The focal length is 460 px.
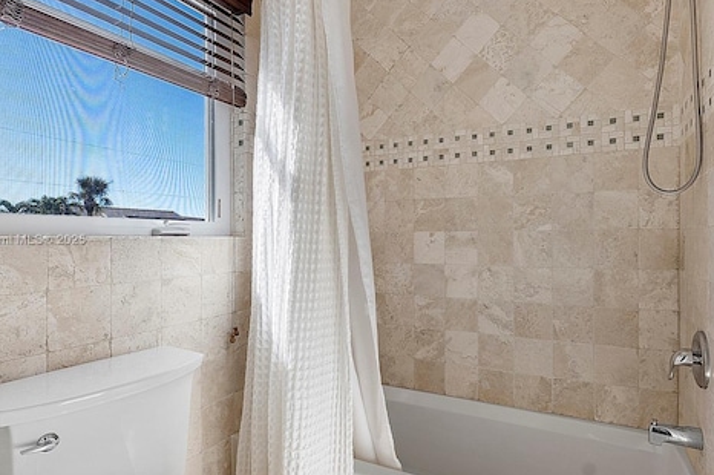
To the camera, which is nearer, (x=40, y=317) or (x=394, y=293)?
(x=40, y=317)

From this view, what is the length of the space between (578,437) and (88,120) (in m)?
1.93

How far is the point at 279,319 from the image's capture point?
1.48m

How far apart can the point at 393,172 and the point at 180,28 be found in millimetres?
1016

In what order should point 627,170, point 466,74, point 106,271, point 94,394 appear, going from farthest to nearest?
point 466,74 > point 627,170 > point 106,271 > point 94,394

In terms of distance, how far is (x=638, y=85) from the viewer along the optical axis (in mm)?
1620

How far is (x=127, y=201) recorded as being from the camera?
1479 mm

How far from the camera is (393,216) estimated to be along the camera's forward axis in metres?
2.13

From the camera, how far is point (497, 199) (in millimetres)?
1878

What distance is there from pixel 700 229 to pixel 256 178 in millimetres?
1386

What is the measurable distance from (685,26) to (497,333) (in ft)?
4.21

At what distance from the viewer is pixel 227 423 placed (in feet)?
5.60

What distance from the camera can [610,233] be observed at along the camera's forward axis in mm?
1665

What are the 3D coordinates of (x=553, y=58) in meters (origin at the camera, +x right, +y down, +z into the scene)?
(0.76, -0.69, 1.74)

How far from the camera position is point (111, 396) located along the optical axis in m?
1.10

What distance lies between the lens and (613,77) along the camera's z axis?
5.42 feet

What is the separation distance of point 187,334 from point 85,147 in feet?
2.12

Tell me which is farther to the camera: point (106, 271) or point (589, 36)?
point (589, 36)

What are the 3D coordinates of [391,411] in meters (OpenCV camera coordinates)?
(0.16, 0.77, 2.03)

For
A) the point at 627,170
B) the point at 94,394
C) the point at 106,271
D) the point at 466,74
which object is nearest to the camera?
the point at 94,394

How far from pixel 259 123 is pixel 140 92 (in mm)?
379

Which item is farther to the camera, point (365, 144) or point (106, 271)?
point (365, 144)

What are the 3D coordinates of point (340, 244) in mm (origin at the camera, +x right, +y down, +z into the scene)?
(-47, 22, 1439)
